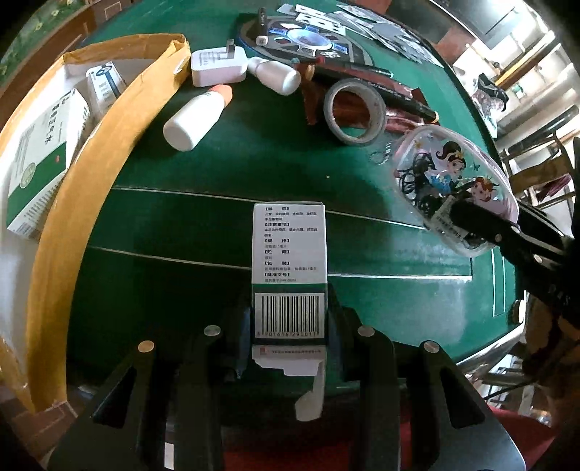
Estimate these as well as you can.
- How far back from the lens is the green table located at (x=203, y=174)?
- 14.3 cm
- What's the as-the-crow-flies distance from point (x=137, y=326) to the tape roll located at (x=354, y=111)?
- 23.3 cm
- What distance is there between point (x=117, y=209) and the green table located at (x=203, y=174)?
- 6.8 cm
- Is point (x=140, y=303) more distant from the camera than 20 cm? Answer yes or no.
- no
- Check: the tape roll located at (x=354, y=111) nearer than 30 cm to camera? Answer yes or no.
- yes
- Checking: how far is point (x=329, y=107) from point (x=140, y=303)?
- 18.9 cm
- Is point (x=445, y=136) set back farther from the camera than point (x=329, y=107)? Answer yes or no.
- no
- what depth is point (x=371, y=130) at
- 16.1 cm
